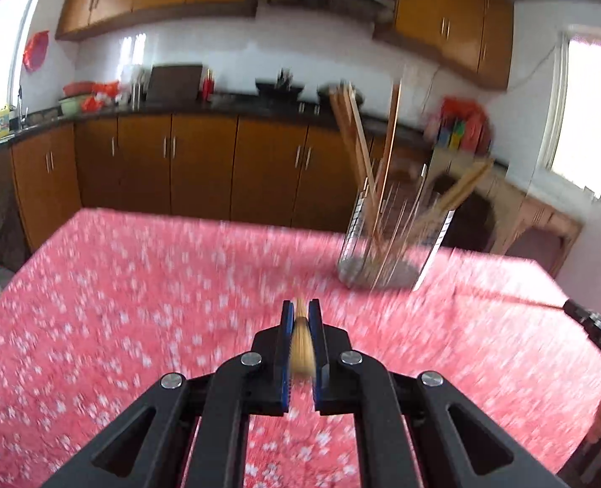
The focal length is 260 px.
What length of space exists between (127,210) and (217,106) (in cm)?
88.9

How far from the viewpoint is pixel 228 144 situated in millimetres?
1304

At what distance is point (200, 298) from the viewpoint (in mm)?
288

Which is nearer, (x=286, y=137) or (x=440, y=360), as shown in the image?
(x=440, y=360)

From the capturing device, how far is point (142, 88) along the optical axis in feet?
4.719

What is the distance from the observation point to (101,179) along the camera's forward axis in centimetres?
128.4

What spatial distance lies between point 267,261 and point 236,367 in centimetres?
30.4

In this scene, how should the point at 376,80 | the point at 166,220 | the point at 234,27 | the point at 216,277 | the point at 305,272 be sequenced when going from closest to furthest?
the point at 216,277, the point at 305,272, the point at 166,220, the point at 234,27, the point at 376,80

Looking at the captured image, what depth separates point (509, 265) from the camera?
53.4cm

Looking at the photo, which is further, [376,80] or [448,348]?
[376,80]

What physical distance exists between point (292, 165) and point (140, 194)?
96.8 cm

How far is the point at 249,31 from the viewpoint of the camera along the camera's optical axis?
4.533 ft

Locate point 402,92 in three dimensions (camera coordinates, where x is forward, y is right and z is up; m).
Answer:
(1.701, 0.815, 1.217)

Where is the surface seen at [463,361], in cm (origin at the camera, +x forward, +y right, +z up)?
(25.8, 20.9, -15.1)

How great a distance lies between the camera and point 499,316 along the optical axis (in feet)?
1.132

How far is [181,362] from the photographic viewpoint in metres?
0.211

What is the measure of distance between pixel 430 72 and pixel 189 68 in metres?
1.899

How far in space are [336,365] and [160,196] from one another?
1628mm

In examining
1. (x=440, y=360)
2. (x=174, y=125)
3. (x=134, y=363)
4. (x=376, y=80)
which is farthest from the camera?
(x=376, y=80)

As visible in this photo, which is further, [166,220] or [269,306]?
[166,220]

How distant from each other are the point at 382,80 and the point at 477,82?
897 millimetres

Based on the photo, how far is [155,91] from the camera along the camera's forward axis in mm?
1450

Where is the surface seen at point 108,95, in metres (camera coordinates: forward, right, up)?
(1.326, -1.475, 1.133)
